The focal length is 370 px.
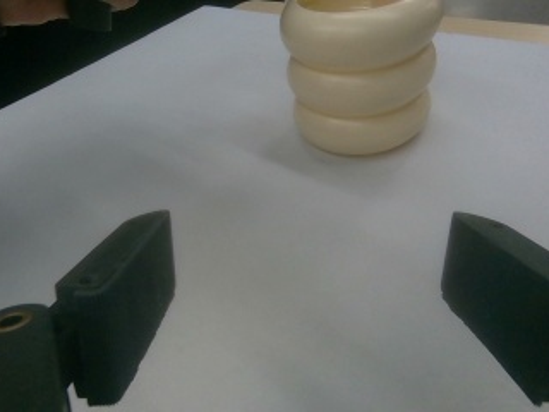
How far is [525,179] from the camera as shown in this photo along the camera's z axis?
23.8cm

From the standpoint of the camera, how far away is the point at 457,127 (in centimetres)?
28.4

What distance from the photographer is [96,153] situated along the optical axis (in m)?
0.34

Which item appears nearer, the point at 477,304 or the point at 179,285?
the point at 477,304

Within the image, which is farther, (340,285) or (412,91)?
(412,91)

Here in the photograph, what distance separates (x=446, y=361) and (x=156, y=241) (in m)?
0.15

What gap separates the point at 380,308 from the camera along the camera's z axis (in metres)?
0.19

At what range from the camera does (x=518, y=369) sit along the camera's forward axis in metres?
0.07

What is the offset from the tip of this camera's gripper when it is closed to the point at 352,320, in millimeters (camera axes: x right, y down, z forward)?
(31, 52, 78)

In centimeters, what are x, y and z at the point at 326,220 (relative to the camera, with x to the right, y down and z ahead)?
(3.3, 0.9, 23.9)

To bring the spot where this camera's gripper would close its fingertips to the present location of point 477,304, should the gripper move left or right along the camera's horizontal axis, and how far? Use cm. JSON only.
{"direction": "right", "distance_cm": 3.8}

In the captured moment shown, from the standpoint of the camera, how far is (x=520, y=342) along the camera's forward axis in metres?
0.07

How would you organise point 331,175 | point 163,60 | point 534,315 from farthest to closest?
point 163,60 → point 331,175 → point 534,315

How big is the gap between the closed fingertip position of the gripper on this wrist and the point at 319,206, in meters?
0.14

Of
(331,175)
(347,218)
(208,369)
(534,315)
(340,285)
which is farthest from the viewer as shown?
(331,175)

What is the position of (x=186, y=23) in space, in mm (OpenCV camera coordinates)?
(-129, -266, 540)

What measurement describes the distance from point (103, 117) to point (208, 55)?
148 millimetres

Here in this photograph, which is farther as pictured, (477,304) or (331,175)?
(331,175)

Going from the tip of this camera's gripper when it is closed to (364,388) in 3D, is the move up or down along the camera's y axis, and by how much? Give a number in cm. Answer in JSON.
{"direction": "down", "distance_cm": 7.6}

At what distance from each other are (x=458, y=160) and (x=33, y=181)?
342mm

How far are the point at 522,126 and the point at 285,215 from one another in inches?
7.47

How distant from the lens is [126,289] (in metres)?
0.07

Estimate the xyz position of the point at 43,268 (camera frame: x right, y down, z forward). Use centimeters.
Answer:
(-15.4, 4.2, 24.8)

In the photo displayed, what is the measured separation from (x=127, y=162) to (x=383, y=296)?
236 millimetres

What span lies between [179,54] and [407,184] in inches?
13.63

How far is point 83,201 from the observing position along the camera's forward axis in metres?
0.29

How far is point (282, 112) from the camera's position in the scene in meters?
0.34
